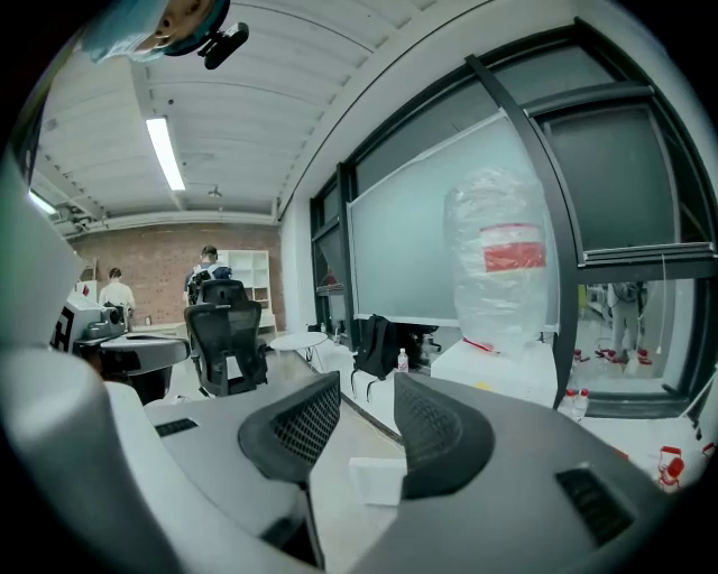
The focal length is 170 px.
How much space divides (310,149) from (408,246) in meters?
1.822

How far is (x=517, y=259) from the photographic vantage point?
0.931 feet

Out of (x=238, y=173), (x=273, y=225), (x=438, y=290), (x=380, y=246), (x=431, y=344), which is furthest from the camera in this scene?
(x=273, y=225)

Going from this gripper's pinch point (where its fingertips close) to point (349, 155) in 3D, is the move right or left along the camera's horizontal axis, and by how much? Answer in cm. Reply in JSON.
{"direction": "left", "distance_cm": 16.5}

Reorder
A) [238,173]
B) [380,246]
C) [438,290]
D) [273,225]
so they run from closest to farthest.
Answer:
[438,290] < [380,246] < [238,173] < [273,225]

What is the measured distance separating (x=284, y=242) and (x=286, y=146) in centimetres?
172.9

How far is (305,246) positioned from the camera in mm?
2627

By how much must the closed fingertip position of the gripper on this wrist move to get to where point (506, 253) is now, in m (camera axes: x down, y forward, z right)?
(-0.127, 0.189, 0.314)

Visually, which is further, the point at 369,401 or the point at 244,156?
the point at 244,156

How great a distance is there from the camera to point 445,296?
1.092 metres

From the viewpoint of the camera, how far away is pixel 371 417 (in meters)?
1.178

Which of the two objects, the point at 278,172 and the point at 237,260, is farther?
the point at 237,260

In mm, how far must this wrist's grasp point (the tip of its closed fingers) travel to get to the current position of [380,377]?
1292

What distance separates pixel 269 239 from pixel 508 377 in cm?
385.8

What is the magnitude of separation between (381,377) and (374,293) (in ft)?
2.603

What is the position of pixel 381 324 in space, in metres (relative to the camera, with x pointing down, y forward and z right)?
(0.296, 1.352, 0.151)

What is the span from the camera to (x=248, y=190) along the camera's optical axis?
2415mm

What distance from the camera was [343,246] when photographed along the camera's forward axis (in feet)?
6.179

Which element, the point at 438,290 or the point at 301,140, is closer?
the point at 438,290

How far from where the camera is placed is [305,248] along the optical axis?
262.6 centimetres

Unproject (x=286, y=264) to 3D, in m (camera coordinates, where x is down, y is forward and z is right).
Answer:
(-0.452, 2.961, -1.427)

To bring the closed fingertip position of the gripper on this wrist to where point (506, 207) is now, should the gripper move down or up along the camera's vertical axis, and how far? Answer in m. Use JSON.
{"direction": "up", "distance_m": 0.232}

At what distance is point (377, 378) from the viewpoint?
124.6 cm

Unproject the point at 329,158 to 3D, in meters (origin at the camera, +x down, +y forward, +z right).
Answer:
(-1.622, 1.785, -0.427)

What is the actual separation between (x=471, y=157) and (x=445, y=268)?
75.9 cm

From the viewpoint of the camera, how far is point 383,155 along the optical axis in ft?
4.902

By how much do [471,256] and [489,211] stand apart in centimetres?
11.3
